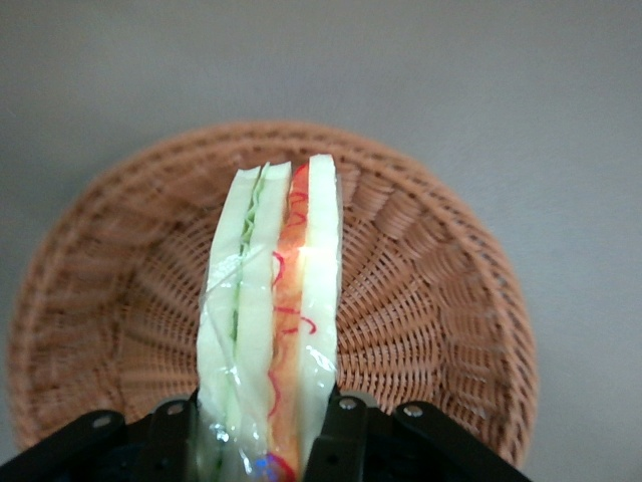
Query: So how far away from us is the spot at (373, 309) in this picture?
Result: about 25 cm
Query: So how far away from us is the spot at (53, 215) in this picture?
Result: about 26 cm
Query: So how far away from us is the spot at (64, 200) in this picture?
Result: about 25 cm
